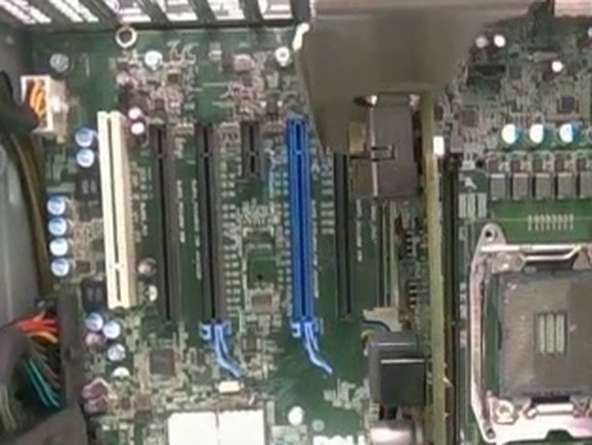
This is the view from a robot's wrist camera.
<question>How far would I have to move to get from the surface at (55, 80) to the surface at (110, 253) in a straight line?</question>
<answer>78 millimeters</answer>
<question>Looking at this photo, what's the depth of the surface at (325, 349)?</question>
<answer>341 millimeters</answer>
<question>Tell me the distance from the viewpoint to the surface at (110, 253).</question>
<answer>333 millimeters</answer>
<question>Depth of the surface at (313, 327) from the viewer?</question>
<answer>333 millimeters</answer>
<question>Would the surface at (266, 387) be more than 200 millimeters from the camera in this shot? (Y/N)</question>
<answer>Y</answer>
